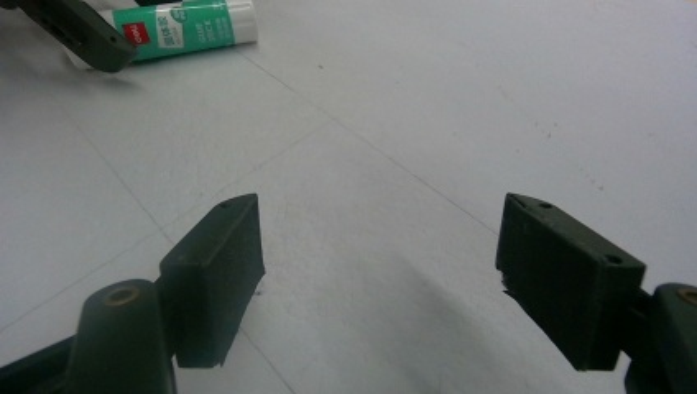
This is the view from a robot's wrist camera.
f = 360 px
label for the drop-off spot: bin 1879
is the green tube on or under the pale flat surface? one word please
on
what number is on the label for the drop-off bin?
bin 1879
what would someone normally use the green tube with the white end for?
it's used for sticking paper and similar things together.
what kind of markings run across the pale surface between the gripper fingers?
thin straight dark lines
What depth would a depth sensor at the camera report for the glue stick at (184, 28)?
Approximately 7.5 inches.
